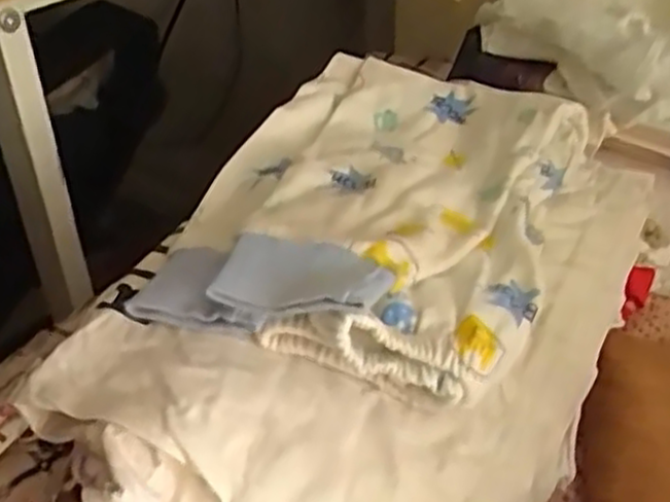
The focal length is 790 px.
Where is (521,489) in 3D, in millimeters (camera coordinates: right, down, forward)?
(74, 95, 313)

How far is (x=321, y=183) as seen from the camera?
39.9 cm

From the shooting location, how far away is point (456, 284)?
0.348m

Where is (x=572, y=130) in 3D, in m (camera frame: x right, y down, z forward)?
(0.138, -0.070, 0.455)

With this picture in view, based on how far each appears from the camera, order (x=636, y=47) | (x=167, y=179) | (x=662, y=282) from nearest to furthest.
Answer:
(x=636, y=47) < (x=662, y=282) < (x=167, y=179)

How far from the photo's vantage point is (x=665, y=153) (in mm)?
498

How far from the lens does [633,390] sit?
1.318 feet

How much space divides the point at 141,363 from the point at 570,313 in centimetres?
19.9

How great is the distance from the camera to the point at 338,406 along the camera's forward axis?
1.041 ft

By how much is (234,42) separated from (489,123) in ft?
1.901

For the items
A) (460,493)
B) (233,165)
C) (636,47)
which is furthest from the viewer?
(636,47)

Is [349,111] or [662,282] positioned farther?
[662,282]

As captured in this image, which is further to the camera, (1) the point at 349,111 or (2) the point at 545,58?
(2) the point at 545,58

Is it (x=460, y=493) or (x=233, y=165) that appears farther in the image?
(x=233, y=165)

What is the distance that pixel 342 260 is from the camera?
0.325 meters

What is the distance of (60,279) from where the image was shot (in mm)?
592

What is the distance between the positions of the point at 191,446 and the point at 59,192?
1.044 ft

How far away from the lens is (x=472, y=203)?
40.4cm

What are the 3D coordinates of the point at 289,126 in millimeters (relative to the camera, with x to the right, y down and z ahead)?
(-25, -69, 436)

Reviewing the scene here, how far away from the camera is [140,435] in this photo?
289 millimetres

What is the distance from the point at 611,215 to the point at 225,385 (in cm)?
25.1

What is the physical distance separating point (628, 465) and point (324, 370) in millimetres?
154

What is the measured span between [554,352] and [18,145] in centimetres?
37.8
